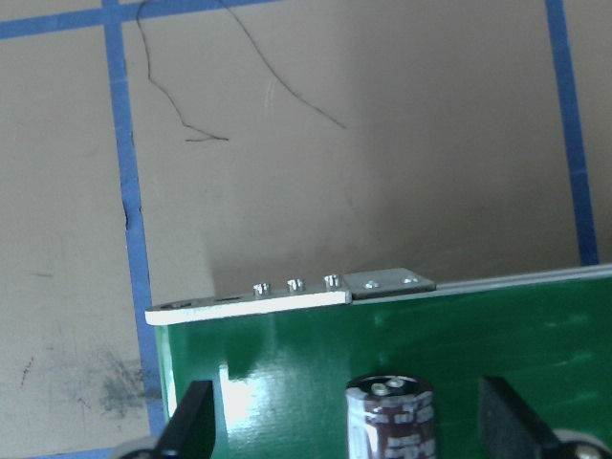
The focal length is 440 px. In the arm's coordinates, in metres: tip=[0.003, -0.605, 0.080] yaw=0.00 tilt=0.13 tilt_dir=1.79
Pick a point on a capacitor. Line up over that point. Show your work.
Capacitor: at (391, 418)
Going straight down, the gripper lands at: (341, 379)
Offset right in the image ≈ 0.018 m
Offset up in the image ≈ -0.011 m
Image right, in the arm's axes = (cos(yaw), sin(yaw)) = (cos(0.00), sin(0.00)) = (1.000, 0.000)
Image up, in the arm's axes = (-sin(yaw), cos(yaw)) = (0.000, 1.000)
Move = offset right * image right + offset up * image up = 0.018 * (1.000, 0.000) + (-0.011) * (0.000, 1.000) = (0.018, -0.011) m
Target = tip + move = (0.003, -0.605) + (0.018, -0.011) = (0.021, -0.616) m
Length of the move = sqrt(0.018^2 + (-0.011)^2) = 0.021 m
Lined up before the move (within 0.02 m)? 0.021 >= 0.02, so no
